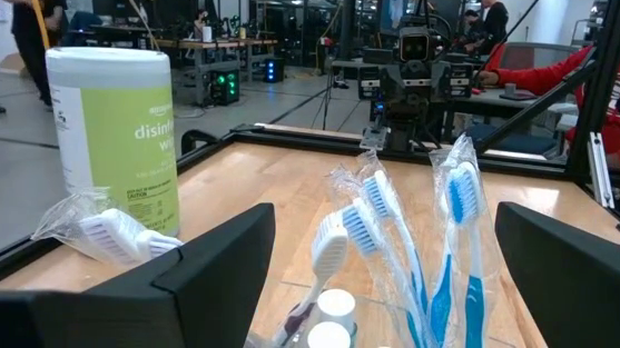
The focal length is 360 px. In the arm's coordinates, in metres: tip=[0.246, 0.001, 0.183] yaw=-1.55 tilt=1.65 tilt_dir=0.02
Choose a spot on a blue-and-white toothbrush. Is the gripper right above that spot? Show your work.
Blue-and-white toothbrush: pixel (466, 202)
Spot straight below the gripper: below the image
Offset right in the image: about 0.048 m
Offset up in the image: about 0.063 m
Image right, in the arm's axes = (cos(yaw), sin(yaw)) = (cos(-1.55), sin(-1.55)) = (0.021, -1.000)
Image up, in the arm's axes = (-sin(yaw), cos(yaw)) = (1.000, 0.021)
Move = offset right * image right + offset up * image up = 0.048 * (0.021, -1.000) + 0.063 * (1.000, 0.021) = (0.064, -0.047) m
Goal = tip + move = (0.246, 0.001) + (0.064, -0.047) = (0.310, -0.046) m
Length of the move = sqrt(0.064^2 + (-0.047)^2) = 0.079 m
Lined up (within 0.02 m)? 0.079 >= 0.02, so no
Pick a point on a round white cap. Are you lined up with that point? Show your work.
Round white cap: pixel (336, 299)
Spot straight below the gripper: below the image
Offset right in the image: about -0.011 m
Offset up in the image: about 0.081 m
Image right, in the arm's axes = (cos(yaw), sin(yaw)) = (cos(-1.55), sin(-1.55)) = (0.021, -1.000)
Image up, in the arm's axes = (-sin(yaw), cos(yaw)) = (1.000, 0.021)
Move = offset right * image right + offset up * image up = -0.011 * (0.021, -1.000) + 0.081 * (1.000, 0.021) = (0.081, 0.013) m
Goal = tip + move = (0.246, 0.001) + (0.081, 0.013) = (0.327, 0.014) m
Length of the move = sqrt(0.081^2 + 0.013^2) = 0.082 m
Lined up (within 0.02 m)? 0.082 >= 0.02, so no
